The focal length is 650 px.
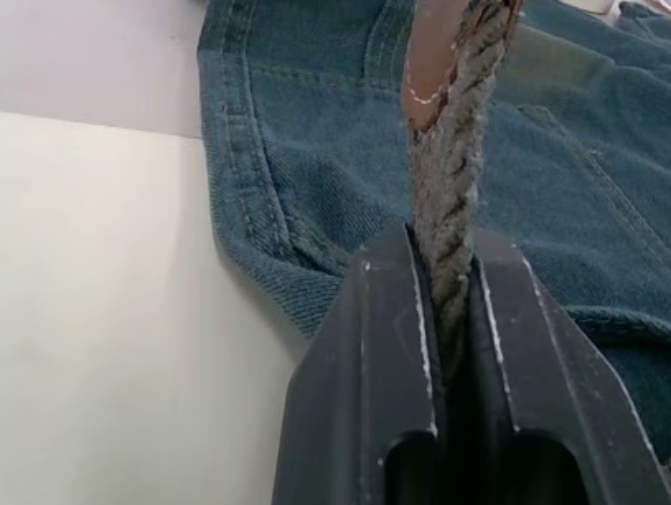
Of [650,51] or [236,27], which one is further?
[650,51]

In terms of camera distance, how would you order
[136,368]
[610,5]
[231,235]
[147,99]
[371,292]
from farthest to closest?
[610,5], [147,99], [231,235], [136,368], [371,292]

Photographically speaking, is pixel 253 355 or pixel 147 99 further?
pixel 147 99

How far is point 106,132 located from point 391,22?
0.153 metres

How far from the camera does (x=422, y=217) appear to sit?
80 mm

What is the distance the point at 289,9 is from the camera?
0.278 meters

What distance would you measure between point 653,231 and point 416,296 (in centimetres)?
19.3

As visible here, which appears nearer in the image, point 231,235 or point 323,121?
point 231,235

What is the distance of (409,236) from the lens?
0.274 feet

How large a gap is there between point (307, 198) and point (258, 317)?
4.6 cm

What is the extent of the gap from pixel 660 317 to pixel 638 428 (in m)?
0.145

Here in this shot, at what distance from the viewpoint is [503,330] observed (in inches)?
2.58

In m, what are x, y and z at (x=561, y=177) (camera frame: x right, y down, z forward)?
(0.088, -0.029, 0.247)

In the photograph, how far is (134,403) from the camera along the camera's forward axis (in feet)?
0.445

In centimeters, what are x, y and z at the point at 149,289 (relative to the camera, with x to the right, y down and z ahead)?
(-4.5, 0.9, 16.0)

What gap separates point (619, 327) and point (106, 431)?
0.118 meters

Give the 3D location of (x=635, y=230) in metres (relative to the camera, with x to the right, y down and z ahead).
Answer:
(0.108, -0.008, 0.228)

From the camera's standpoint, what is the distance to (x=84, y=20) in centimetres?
26.0

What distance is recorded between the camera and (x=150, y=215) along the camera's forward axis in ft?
0.591

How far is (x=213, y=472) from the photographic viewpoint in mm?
129

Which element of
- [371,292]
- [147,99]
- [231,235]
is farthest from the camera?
[147,99]

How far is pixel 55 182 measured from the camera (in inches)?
7.15

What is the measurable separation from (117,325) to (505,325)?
10.7 centimetres
